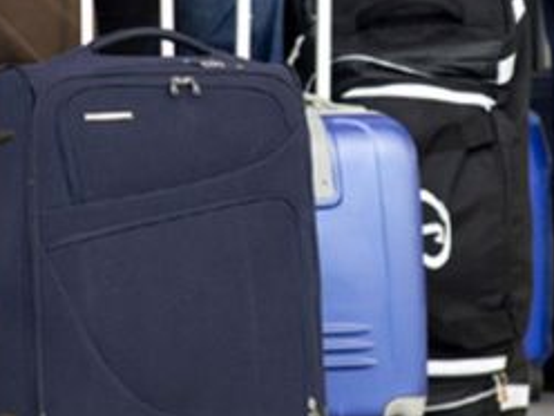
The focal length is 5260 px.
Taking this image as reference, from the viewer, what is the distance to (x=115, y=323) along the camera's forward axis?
7.26 m

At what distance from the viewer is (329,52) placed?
850 centimetres

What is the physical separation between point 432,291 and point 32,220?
56.4 inches

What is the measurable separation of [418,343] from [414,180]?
258mm

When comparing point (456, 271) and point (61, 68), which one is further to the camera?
point (456, 271)

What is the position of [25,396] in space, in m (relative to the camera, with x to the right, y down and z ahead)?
(-0.35, 0.26, 7.27)

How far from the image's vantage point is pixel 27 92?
7.24 m

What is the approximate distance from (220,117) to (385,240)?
2.61ft

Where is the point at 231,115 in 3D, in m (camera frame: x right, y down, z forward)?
(-0.06, -0.13, 7.40)

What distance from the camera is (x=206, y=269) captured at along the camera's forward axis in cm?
735

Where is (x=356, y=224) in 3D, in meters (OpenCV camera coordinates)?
(0.12, 0.03, 8.09)

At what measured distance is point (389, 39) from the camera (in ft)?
28.3

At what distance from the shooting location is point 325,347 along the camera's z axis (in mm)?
8077

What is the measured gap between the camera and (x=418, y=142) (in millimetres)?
8491

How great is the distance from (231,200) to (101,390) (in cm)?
34

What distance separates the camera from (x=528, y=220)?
875cm

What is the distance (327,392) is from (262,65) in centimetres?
68

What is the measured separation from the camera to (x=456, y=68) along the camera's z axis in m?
8.54

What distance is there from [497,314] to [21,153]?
5.09 feet
